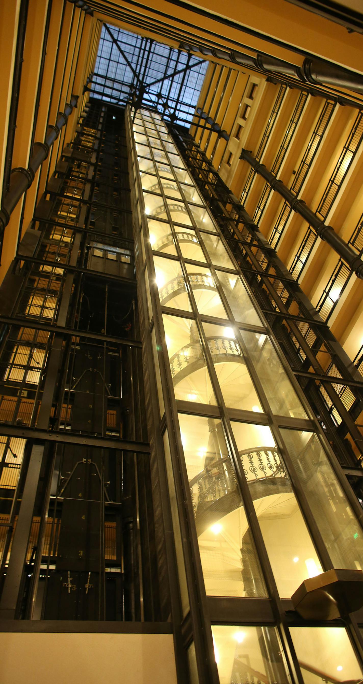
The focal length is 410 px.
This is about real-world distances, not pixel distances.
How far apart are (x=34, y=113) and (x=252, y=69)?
11.2 meters

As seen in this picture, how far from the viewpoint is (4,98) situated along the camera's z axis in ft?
27.5

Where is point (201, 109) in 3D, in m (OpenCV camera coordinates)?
(1.54, -17.98, 31.41)

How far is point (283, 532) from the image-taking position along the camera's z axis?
19.6 feet

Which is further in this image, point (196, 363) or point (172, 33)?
point (172, 33)

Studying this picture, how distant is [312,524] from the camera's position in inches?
236

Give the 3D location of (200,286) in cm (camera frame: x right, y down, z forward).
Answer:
(52, -150, 1104)

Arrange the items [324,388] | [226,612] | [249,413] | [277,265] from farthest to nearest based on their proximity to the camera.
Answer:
[277,265]
[324,388]
[249,413]
[226,612]

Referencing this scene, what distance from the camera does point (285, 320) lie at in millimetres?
16062

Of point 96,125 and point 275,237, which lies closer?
point 275,237

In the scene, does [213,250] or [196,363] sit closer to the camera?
[196,363]

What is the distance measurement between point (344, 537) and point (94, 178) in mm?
18298

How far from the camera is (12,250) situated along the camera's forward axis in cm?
1173

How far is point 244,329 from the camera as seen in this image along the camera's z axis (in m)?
10.1

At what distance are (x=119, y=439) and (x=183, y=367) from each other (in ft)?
6.31

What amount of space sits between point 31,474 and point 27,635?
8.94 ft

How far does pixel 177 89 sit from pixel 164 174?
57.5ft

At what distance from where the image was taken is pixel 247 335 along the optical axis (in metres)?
9.98

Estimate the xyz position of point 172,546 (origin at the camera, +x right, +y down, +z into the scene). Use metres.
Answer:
(-0.13, 2.93, 5.83)

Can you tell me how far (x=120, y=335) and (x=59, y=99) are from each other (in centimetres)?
996

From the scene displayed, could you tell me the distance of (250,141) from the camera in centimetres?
2312

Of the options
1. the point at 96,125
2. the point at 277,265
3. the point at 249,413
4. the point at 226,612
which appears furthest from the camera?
the point at 96,125

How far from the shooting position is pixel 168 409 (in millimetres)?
6855
